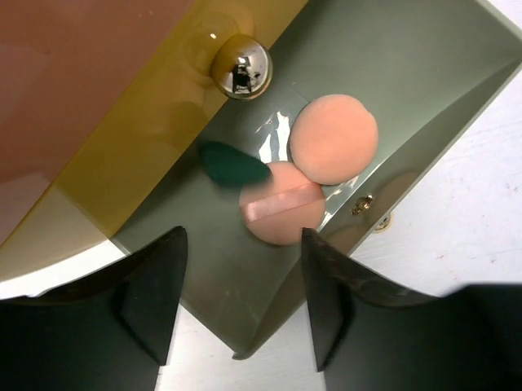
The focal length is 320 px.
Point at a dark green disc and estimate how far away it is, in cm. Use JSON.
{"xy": [232, 163], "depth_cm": 21.9}
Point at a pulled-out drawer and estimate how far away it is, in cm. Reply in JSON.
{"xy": [424, 73], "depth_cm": 19.3}
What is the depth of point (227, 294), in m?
0.19
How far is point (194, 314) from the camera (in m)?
0.17
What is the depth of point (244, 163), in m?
0.22
